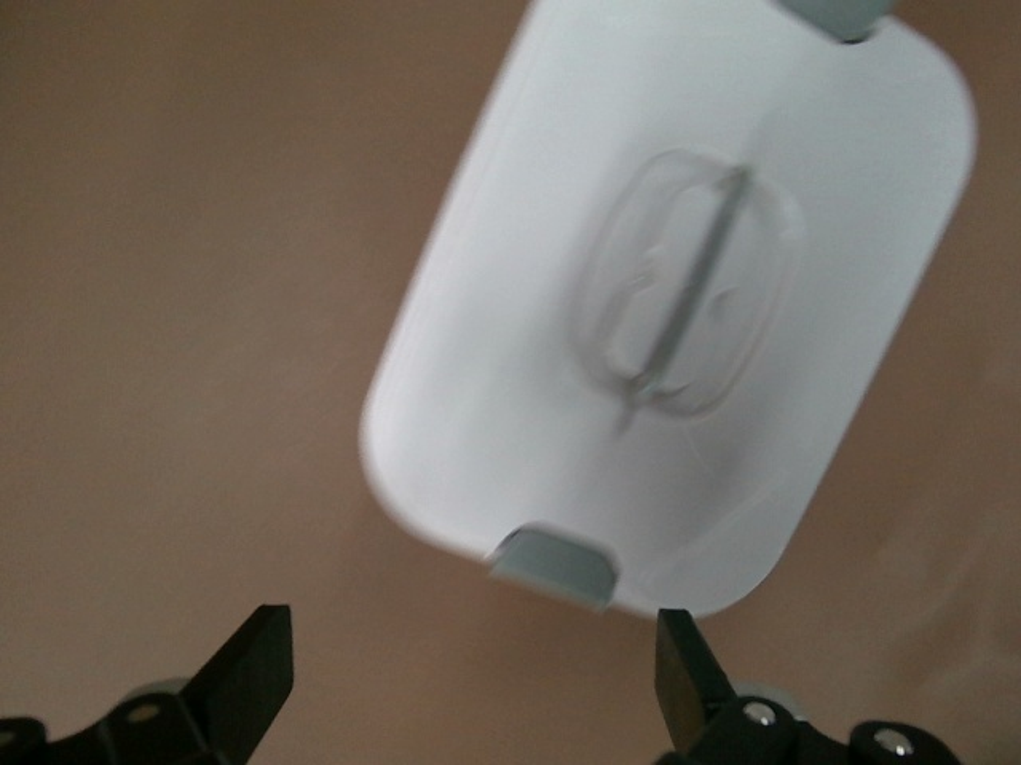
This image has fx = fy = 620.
Drag the lid horizontally toward the nearest side edge of the frame. Which of its sides is at the back, left or right? -> Left
Which direction, right or left, would you tug the lid to get it nearer the middle of the image? -> Left
